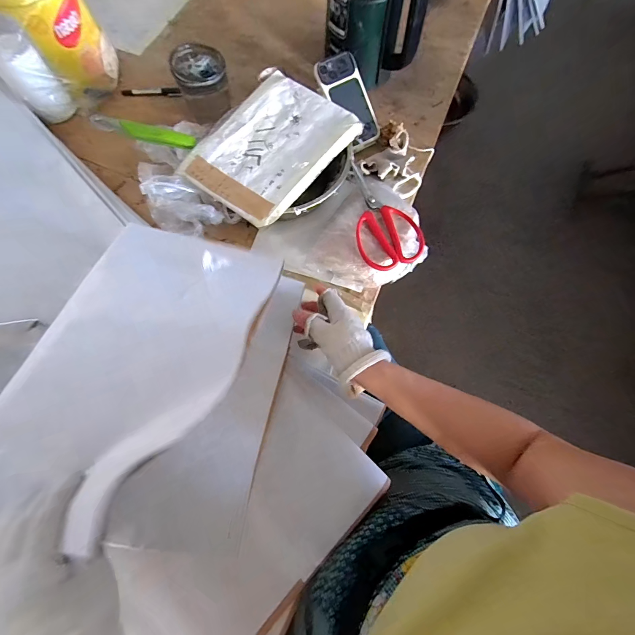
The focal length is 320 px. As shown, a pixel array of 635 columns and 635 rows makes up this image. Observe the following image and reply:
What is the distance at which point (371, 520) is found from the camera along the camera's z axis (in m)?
0.360

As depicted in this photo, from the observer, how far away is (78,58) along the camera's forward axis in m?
0.543

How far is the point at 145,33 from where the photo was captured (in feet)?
2.145

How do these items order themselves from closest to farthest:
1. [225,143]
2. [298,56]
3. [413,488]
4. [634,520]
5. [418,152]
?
[634,520], [413,488], [225,143], [418,152], [298,56]

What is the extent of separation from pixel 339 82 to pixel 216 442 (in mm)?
584

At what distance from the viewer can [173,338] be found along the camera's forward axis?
0.361m

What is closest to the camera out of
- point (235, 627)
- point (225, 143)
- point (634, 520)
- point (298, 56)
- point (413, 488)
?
point (634, 520)

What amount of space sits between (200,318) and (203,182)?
0.216 m

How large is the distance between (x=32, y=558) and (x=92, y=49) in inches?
29.52

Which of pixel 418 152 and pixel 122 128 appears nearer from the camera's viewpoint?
pixel 122 128

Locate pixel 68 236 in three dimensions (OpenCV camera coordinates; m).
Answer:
(-0.380, -0.124, 0.482)

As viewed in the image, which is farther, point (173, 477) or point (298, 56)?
point (298, 56)

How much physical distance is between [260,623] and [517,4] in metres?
1.500

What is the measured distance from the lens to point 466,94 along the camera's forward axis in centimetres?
124.4

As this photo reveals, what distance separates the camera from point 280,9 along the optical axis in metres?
0.659

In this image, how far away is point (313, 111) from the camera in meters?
0.498

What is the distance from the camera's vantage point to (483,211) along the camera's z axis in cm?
127.6

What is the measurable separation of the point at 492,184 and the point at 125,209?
4.238 ft

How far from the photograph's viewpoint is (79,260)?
472 millimetres

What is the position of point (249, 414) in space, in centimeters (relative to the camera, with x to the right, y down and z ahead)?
(-8.7, 12.4, 40.3)

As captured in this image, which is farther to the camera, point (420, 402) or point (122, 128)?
point (122, 128)

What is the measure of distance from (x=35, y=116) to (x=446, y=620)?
843mm

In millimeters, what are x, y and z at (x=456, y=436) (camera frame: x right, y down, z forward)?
(154, 131, 348)
